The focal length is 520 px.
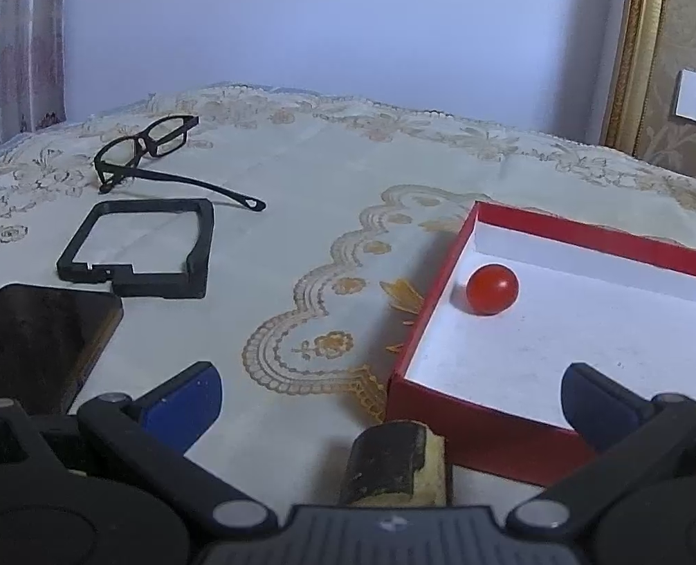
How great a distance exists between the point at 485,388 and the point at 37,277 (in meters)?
0.248

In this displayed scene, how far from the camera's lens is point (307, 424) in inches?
7.62

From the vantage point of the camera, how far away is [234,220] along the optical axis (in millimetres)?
347

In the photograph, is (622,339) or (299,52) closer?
(622,339)

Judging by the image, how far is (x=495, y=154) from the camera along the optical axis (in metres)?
0.529

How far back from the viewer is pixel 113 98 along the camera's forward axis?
1.068 meters

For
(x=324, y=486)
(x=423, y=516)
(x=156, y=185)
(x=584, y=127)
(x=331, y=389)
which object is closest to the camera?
(x=423, y=516)

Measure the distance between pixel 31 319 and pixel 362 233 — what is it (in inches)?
8.43

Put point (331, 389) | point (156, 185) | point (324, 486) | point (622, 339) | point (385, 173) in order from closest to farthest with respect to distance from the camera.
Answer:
point (324, 486), point (331, 389), point (622, 339), point (156, 185), point (385, 173)

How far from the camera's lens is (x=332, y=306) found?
0.265m

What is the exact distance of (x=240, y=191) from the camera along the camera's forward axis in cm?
39.3

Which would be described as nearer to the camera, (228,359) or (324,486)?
(324,486)

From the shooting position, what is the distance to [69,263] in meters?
0.265

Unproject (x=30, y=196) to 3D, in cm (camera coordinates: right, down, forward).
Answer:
(-25.9, -6.3, 35.6)

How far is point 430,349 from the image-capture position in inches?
9.32

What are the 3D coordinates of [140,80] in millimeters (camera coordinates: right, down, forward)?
(-479, -444, 1035)

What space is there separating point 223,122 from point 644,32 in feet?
2.347

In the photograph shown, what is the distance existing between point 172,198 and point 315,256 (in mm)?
121

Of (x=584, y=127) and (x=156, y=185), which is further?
(x=584, y=127)

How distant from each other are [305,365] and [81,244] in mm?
180

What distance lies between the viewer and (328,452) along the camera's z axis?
183 mm

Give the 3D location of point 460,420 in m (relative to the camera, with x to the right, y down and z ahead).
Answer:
(0.037, 0.047, 0.166)

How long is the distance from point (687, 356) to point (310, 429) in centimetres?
20.5
